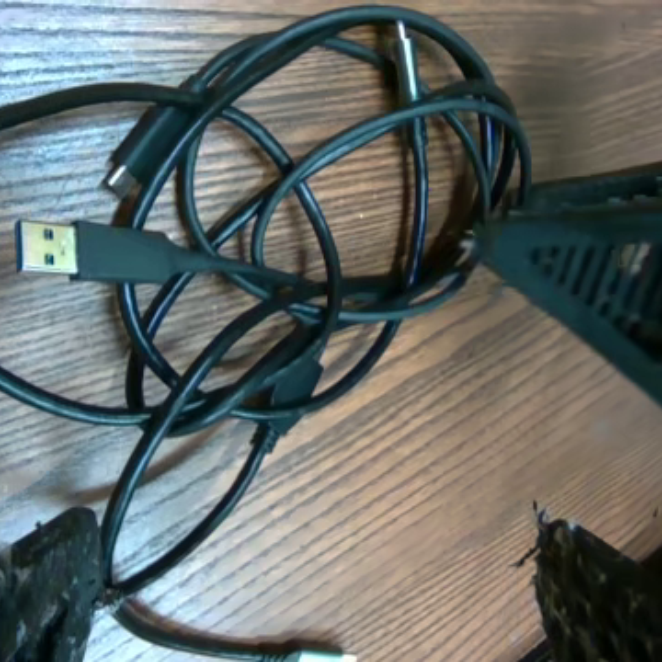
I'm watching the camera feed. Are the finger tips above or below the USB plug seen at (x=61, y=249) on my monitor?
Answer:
In the photo, the finger tips are below the USB plug seen at (x=61, y=249).
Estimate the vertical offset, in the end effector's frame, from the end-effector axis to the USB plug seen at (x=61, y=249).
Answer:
A correction of 2.7cm up.
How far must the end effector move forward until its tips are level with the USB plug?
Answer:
6.6cm forward.
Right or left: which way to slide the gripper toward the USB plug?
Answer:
Left.
